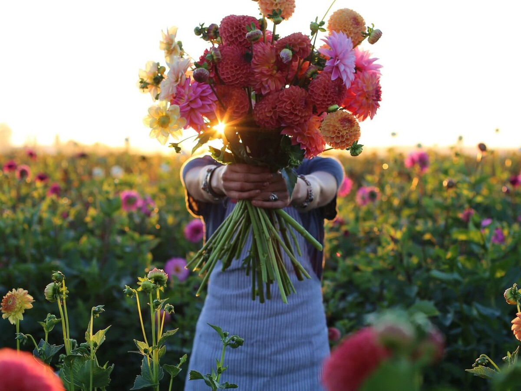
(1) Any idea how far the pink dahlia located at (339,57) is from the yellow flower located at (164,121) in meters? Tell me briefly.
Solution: Best guess: 0.32 m.
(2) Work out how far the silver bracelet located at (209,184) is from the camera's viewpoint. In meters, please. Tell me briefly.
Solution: Close to 1.75 m.
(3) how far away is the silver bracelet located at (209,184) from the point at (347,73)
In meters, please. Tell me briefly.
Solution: Straight line: 0.47 m.
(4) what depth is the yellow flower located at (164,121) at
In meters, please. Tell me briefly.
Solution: Maybe 1.43 m.
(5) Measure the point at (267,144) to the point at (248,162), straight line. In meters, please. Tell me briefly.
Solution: It's about 0.06 m.
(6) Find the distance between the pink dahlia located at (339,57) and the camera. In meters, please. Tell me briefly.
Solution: 1.41 m from the camera.
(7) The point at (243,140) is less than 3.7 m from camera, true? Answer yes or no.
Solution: Yes
